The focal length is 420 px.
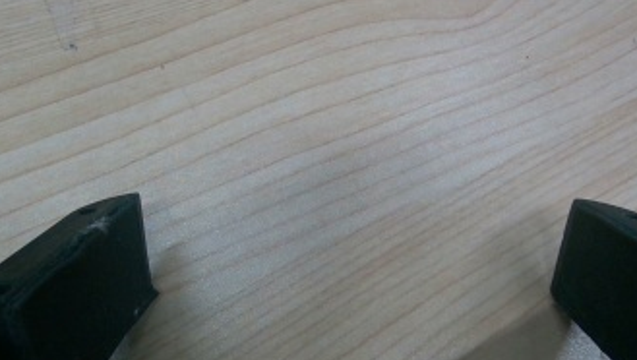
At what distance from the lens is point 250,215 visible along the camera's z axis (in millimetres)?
119

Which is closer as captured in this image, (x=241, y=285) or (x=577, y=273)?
(x=577, y=273)

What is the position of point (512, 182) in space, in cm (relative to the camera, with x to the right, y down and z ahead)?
(5.8, 0.1, 12.6)

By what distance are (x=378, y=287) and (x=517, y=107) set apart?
0.074 metres

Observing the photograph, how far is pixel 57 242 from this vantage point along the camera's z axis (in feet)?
0.222

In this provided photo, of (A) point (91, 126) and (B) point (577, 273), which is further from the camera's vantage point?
(A) point (91, 126)

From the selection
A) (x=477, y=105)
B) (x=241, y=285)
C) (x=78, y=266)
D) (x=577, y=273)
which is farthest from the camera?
(x=477, y=105)

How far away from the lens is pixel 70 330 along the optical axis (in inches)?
2.52

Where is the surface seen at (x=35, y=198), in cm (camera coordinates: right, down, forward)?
(-8.0, 0.5, 11.7)

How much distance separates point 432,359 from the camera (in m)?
0.107

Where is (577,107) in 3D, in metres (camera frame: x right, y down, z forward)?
(0.084, -0.023, 0.137)

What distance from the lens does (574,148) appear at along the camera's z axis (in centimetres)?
13.2

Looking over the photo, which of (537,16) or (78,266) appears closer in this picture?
(78,266)

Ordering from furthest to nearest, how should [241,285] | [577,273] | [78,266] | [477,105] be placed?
1. [477,105]
2. [241,285]
3. [577,273]
4. [78,266]

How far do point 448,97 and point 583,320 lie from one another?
0.249 ft

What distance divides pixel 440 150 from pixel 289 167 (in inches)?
1.82

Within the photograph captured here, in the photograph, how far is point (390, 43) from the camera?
0.469 feet

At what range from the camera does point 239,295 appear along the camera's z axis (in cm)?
11.0

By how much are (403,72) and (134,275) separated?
10.1 cm

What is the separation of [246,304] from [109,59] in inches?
3.56

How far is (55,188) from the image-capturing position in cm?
11.8

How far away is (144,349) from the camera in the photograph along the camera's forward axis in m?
0.104

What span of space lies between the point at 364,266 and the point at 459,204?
1.34 inches
